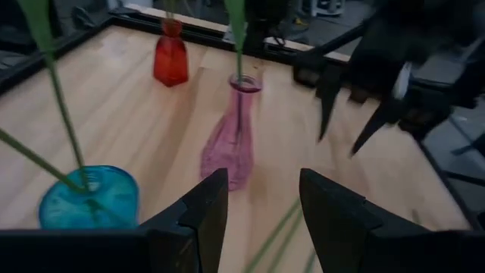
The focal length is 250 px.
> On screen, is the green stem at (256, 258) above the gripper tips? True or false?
false
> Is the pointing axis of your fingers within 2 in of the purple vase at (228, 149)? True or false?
false
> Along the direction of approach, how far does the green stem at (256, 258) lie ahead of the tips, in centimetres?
10.9 cm
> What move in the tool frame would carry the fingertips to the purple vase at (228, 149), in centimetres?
left: 3.0 cm / down: 5.8 cm / forward: 17.9 cm
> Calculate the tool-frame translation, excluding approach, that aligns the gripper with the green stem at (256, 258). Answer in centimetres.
right: 0.3 cm / down: 15.9 cm
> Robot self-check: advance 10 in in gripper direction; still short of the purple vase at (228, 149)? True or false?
false
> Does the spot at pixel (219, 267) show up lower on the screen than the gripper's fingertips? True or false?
true
